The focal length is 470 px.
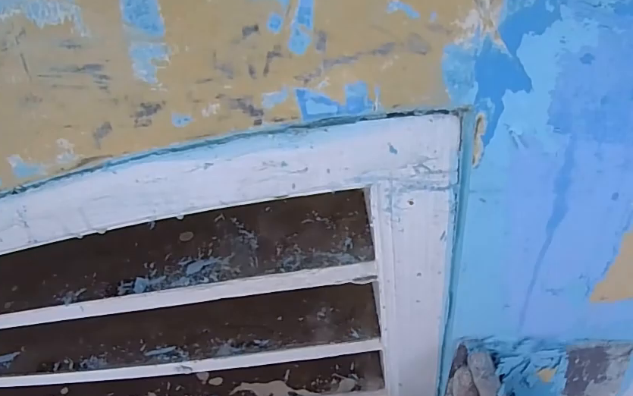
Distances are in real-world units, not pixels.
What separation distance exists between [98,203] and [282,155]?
100 mm

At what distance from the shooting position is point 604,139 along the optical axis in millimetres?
208

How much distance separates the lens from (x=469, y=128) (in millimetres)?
207

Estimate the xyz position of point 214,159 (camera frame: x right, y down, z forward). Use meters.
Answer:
(-0.047, -0.019, 0.213)

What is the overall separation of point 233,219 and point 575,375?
1.023 ft

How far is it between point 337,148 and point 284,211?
0.136m

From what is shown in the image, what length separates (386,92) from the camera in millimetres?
194

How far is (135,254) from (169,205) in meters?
0.123

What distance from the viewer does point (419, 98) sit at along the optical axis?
0.643ft

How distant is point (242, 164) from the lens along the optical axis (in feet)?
0.707

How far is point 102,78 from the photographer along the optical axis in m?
0.177

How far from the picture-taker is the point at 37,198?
8.50 inches

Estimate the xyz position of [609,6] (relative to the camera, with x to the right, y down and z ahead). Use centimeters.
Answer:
(12.0, -9.0, 16.2)

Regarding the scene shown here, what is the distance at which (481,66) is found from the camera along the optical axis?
7.26 inches

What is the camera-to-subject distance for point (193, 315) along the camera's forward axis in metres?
0.387

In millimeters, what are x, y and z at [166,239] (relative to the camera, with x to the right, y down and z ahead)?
(-113, 27, 334)

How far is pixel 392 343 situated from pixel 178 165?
0.665 feet
